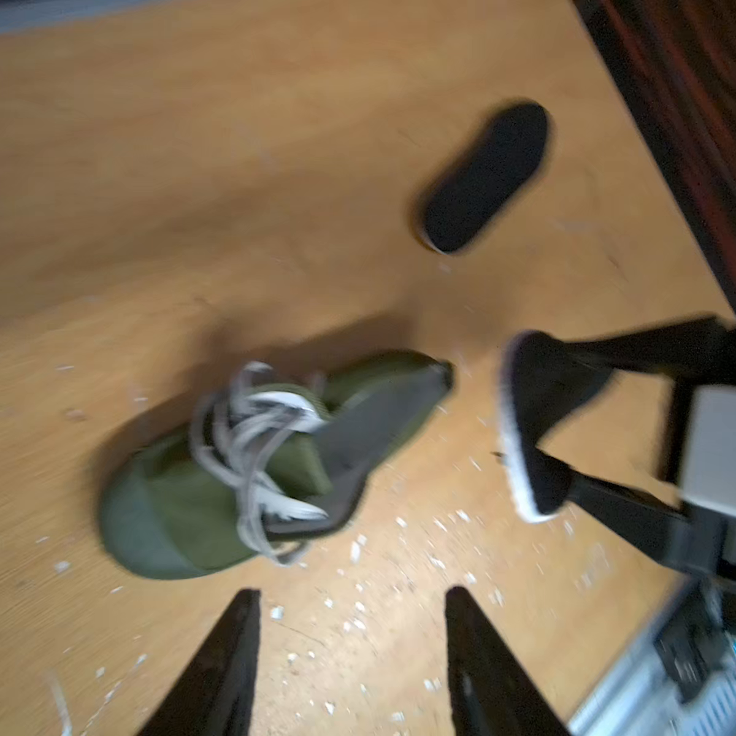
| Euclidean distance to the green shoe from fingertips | 6 inches. |
